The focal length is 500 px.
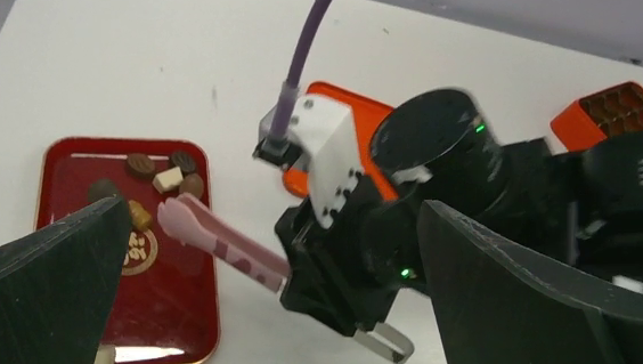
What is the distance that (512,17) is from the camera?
0.922 m

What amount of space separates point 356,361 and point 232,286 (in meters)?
0.145

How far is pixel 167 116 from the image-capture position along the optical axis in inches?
22.76

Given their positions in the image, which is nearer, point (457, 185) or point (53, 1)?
point (457, 185)

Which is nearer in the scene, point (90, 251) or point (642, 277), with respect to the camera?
point (90, 251)

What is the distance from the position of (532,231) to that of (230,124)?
1.414 ft

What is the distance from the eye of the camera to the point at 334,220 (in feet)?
1.017

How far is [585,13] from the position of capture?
0.924 metres

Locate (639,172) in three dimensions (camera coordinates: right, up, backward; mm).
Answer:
(141, 4, -228)

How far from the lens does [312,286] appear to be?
1.127ft

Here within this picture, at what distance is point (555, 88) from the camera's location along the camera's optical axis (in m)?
0.869

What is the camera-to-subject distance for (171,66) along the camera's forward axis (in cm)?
61.8

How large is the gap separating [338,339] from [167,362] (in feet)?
0.555

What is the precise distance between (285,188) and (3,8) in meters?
0.443

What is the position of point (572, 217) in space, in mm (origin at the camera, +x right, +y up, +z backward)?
(117, -16, -240)

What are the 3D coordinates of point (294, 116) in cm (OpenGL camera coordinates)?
(-1.7, 3.9, -29.4)

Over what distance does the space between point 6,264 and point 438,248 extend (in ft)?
0.326

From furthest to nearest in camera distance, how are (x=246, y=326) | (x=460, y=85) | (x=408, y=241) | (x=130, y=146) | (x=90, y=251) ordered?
(x=460, y=85) > (x=130, y=146) > (x=246, y=326) > (x=408, y=241) > (x=90, y=251)

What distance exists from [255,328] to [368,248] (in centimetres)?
23.0

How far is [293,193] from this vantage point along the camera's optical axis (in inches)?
22.89

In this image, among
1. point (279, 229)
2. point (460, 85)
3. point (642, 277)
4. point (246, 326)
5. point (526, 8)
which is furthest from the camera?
point (526, 8)

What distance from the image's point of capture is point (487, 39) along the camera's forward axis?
2.882 ft

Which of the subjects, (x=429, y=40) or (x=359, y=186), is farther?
(x=429, y=40)
